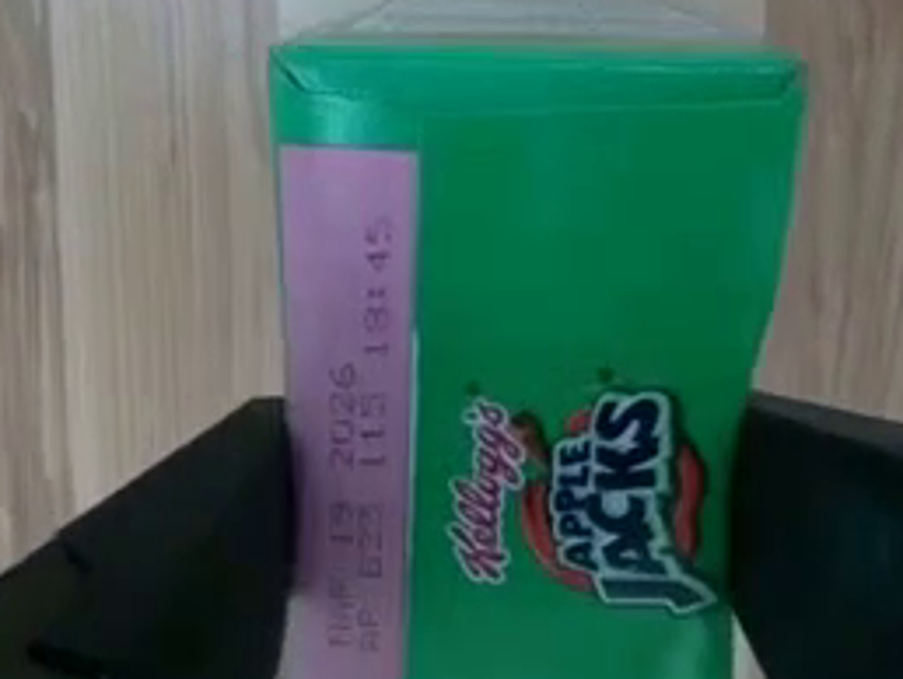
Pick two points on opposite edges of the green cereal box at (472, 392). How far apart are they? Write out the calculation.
Actual span: about 3.8 cm
Edge pixels: (287, 388), (742, 400)
Span in the image = sqrt((742 - 287)^2 + (400 - 388)^2) = 455 px
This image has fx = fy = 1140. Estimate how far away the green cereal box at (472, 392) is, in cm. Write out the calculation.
Depth = focal length * actual span / span in the image = 1140 * 3.8 / 455 = 9.5 cm
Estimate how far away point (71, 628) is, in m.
0.062
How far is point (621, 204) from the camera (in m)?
0.090
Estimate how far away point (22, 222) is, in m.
0.225
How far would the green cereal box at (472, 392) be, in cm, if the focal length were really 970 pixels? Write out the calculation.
Depth = focal length * actual span / span in the image = 970 * 3.8 / 455 = 8.1 cm
